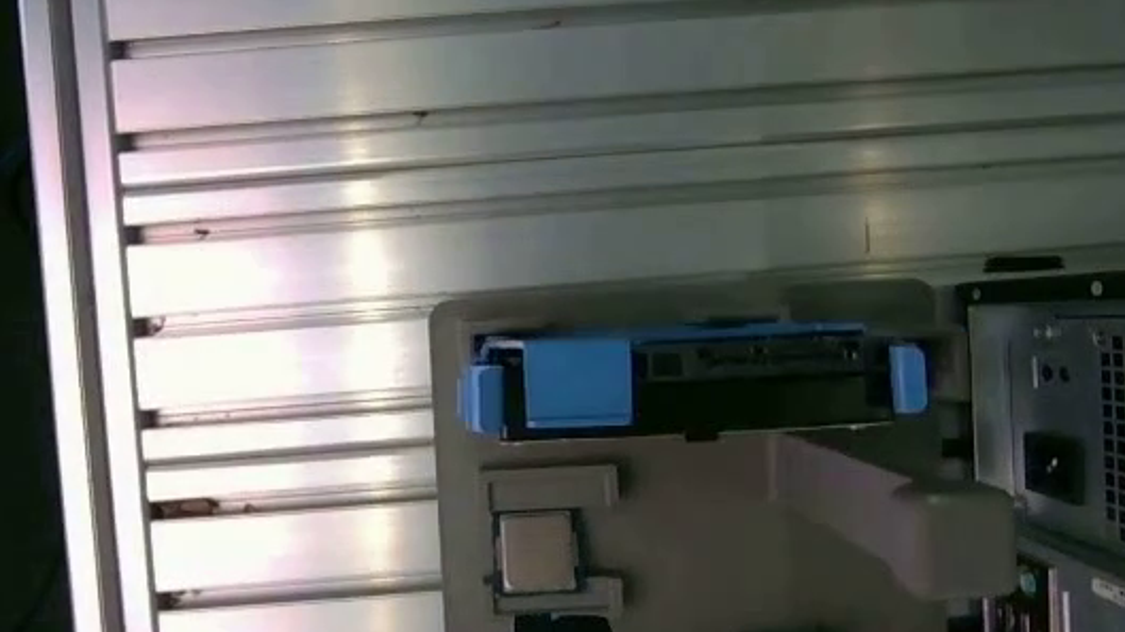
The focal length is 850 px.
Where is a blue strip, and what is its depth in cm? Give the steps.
Position in the image: (904, 356)
Opposite edges: (907, 344), (911, 414)
Apparent size = √((911 - 907)² + (414 - 344)²) = 70 px
True size ≈ 1.7 cm
Distance from the camera = focal length · true size / apparent size = 850 · 1.7 / 70 = 20.6 cm
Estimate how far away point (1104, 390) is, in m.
0.301
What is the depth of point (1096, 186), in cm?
36.8
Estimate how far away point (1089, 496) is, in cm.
31.0
